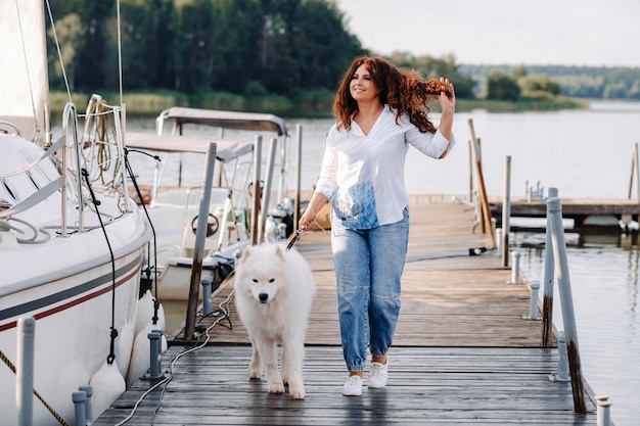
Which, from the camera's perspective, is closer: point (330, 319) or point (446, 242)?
point (330, 319)

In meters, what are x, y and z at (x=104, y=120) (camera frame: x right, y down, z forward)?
(-1.94, -0.84, 8.42)

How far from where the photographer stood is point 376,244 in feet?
18.1

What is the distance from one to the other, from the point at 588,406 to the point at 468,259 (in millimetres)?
6500

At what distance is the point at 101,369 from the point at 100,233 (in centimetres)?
100

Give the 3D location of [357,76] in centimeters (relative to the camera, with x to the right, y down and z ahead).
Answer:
(22, -82, 557)

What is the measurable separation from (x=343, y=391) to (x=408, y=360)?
1.09 m

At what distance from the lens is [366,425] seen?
529 centimetres

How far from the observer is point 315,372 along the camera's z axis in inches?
252

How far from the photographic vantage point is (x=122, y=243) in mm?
7180

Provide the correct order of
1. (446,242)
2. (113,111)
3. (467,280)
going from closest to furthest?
(113,111)
(467,280)
(446,242)

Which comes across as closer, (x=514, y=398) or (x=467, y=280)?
(x=514, y=398)

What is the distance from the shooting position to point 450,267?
11570 mm

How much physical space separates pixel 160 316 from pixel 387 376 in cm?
299

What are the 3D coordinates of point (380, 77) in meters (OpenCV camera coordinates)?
(0.36, -0.81, 5.55)

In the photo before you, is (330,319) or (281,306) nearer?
(281,306)

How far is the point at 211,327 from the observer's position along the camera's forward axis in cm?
778

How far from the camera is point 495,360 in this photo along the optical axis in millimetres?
6785

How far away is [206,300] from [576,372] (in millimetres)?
3708

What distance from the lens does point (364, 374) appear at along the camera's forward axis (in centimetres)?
634

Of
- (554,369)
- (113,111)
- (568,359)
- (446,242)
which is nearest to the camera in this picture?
(568,359)

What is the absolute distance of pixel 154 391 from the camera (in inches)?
237

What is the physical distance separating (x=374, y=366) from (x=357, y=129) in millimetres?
1518
